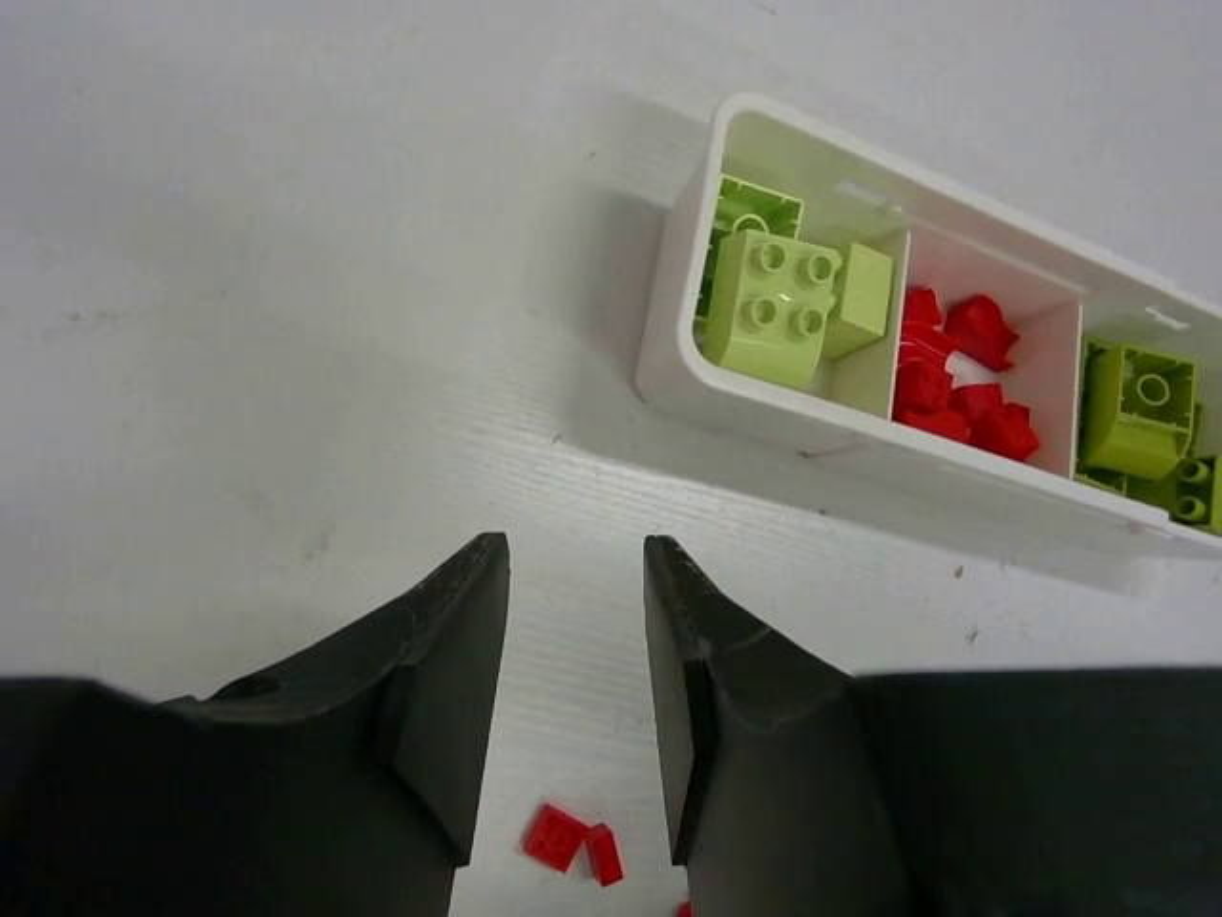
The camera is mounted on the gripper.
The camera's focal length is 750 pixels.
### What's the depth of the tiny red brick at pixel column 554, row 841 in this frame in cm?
23.6

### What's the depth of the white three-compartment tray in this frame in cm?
27.5

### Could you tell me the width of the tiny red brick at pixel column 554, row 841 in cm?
1.6

